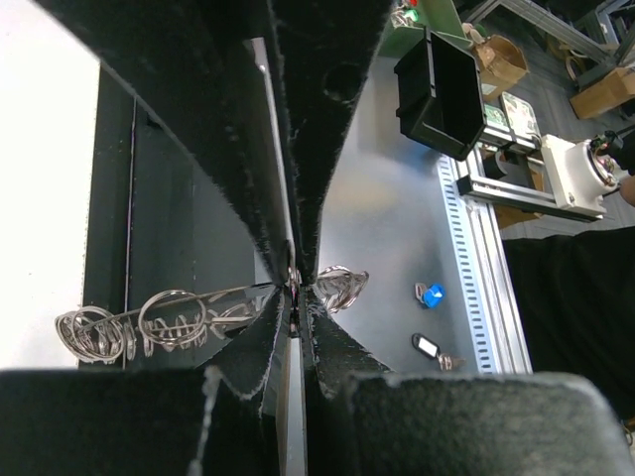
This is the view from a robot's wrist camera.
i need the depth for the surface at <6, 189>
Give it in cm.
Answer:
35.9
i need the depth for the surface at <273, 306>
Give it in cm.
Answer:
11.9
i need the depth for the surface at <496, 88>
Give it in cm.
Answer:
248.5
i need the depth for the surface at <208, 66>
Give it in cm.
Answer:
7.5
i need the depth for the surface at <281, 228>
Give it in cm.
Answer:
12.6
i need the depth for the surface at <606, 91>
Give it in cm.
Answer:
320.9
